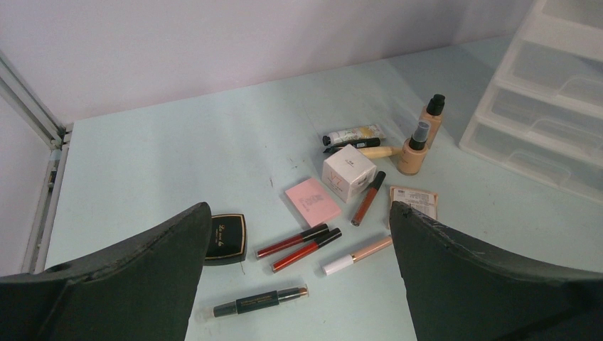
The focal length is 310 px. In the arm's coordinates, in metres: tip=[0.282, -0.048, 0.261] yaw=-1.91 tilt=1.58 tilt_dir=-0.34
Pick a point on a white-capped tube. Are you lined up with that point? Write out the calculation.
White-capped tube: at (356, 256)
Where the gripper would land, going straight down: (305, 332)
Error right in the picture ≈ 0.066 m
Error up in the picture ≈ 0.087 m
Picture right, in the arm's axes = (cos(yaw), sin(yaw)) = (cos(-1.91), sin(-1.91)) = (-0.333, -0.943)
Picture up, in the arm's axes = (-sin(yaw), cos(yaw)) = (0.943, -0.333)
Move = error right · picture right + error up · picture up = 0.066 · (-0.333, -0.943) + 0.087 · (0.943, -0.333) = (0.060, -0.091) m
Target = tip + move = (0.282, -0.048) + (0.060, -0.091) = (0.342, -0.139) m
Distance to move = √(0.060² + (-0.091)²) = 0.109 m
Lined up (within 0.02 m)? 0.109 ≥ 0.02, so no
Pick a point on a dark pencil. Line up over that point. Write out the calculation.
Dark pencil: at (260, 301)
Where the gripper would land, going straight down: (305, 332)
Error right in the picture ≈ -0.052 m
Error up in the picture ≈ 0.030 m
Picture right, in the arm's axes = (cos(yaw), sin(yaw)) = (cos(-1.91), sin(-1.91)) = (-0.333, -0.943)
Picture up, in the arm's axes = (-sin(yaw), cos(yaw)) = (0.943, -0.333)
Move = error right · picture right + error up · picture up = -0.052 · (-0.333, -0.943) + 0.030 · (0.943, -0.333) = (0.046, 0.039) m
Target = tip + move = (0.282, -0.048) + (0.046, 0.039) = (0.328, -0.009) m
Distance to move = √(0.046² + 0.039²) = 0.060 m
Lined up before moving (within 0.02 m)? 0.060 ≥ 0.02, so no
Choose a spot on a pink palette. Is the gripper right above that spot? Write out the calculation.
Pink palette: at (313, 201)
Where the gripper would land, going straight down: (305, 332)
Error right in the picture ≈ 0.012 m
Error up in the picture ≈ 0.174 m
Picture right, in the arm's axes = (cos(yaw), sin(yaw)) = (cos(-1.91), sin(-1.91)) = (-0.333, -0.943)
Picture up, in the arm's axes = (-sin(yaw), cos(yaw)) = (0.943, -0.333)
Move = error right · picture right + error up · picture up = 0.012 · (-0.333, -0.943) + 0.174 · (0.943, -0.333) = (0.160, -0.069) m
Target = tip + move = (0.282, -0.048) + (0.160, -0.069) = (0.442, -0.117) m
Distance to move = √(0.160² + (-0.069)²) = 0.174 m
Lined up (within 0.02 m)? 0.174 ≥ 0.02, so no
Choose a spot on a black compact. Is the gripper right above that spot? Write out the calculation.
Black compact: at (226, 237)
Where the gripper would land, going straight down: (305, 332)
Error right in the picture ≈ -0.103 m
Error up in the picture ≈ 0.109 m
Picture right, in the arm's axes = (cos(yaw), sin(yaw)) = (cos(-1.91), sin(-1.91)) = (-0.333, -0.943)
Picture up, in the arm's axes = (-sin(yaw), cos(yaw)) = (0.943, -0.333)
Move = error right · picture right + error up · picture up = -0.103 · (-0.333, -0.943) + 0.109 · (0.943, -0.333) = (0.137, 0.061) m
Target = tip + move = (0.282, -0.048) + (0.137, 0.061) = (0.419, 0.013) m
Distance to move = √(0.137² + 0.061²) = 0.150 m
Lined up (within 0.02 m)? 0.150 ≥ 0.02, so no
